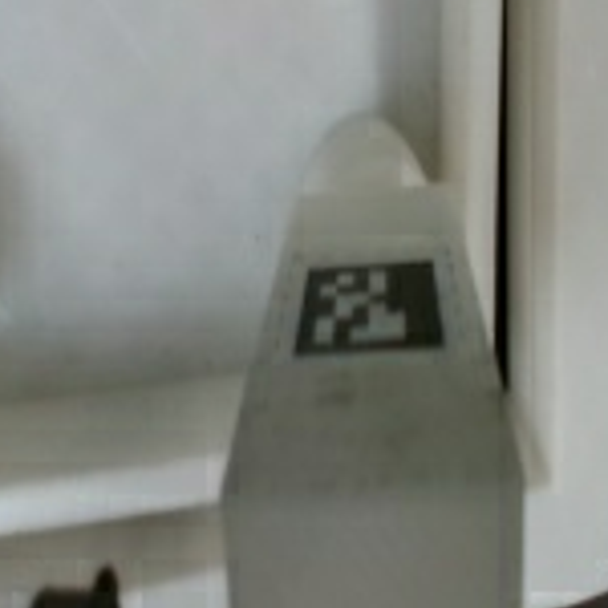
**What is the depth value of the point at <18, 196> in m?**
0.155 metres

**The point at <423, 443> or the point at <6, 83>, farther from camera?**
the point at <6, 83>

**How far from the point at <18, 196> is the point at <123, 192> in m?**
0.024 metres

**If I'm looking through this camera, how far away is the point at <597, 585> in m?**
0.152 metres

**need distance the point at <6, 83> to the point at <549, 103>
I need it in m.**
0.120 metres

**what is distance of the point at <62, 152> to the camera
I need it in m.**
0.154 metres

